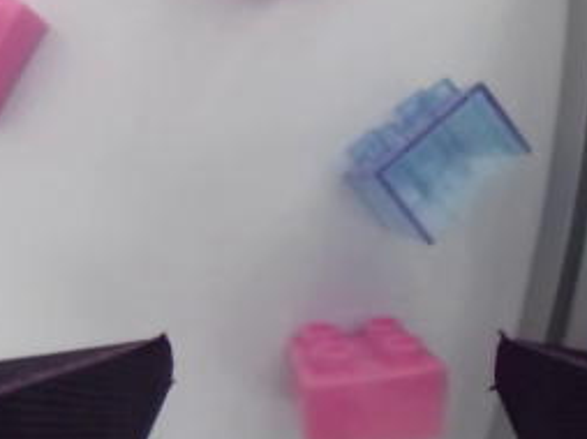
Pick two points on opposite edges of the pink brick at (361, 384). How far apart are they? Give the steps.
Actual span ≈ 3.1 cm
Edge pixels: (295, 394), (444, 372)
Span in the image = √((444 − 295)² + (394 − 372)²) = 151 px
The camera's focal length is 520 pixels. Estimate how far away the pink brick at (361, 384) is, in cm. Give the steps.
Depth = focal length × actual span / span in the image = 520 × 3.1 / 151 = 10.7 cm
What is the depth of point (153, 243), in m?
0.124
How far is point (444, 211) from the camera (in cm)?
10.5
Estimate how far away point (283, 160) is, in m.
0.129
